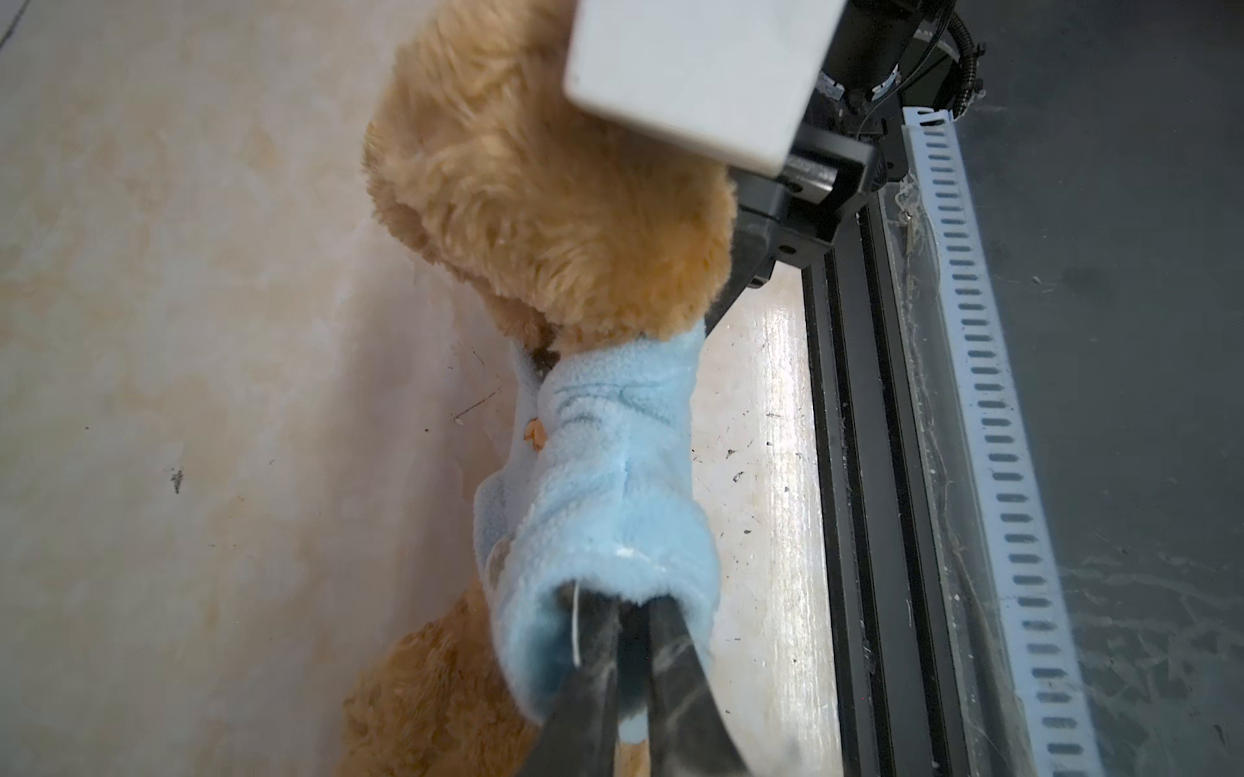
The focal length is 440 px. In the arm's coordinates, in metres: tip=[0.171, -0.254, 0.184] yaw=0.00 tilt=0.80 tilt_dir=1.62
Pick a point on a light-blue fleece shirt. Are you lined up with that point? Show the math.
Light-blue fleece shirt: at (605, 484)
Spot straight below the gripper: (639, 563)
Gap right in the picture ~ -0.003 m
Gap up in the picture ~ 0.025 m
Picture right, in the arm's axes = (cos(yaw), sin(yaw)) = (cos(0.00), sin(0.00)) = (1.000, 0.000)
Picture up, in the arm's axes = (-sin(yaw), cos(yaw)) = (0.000, 1.000)
Move = gap right * picture right + gap up * picture up = -0.003 * (1.000, 0.000) + 0.025 * (0.000, 1.000) = (-0.003, 0.025) m
Target = tip + move = (0.171, -0.254) + (-0.003, 0.025) = (0.168, -0.229) m
Distance to move = sqrt((-0.003)**2 + 0.025**2) = 0.025 m
Lined up (within 0.02 m)? 0.025 >= 0.02, so no
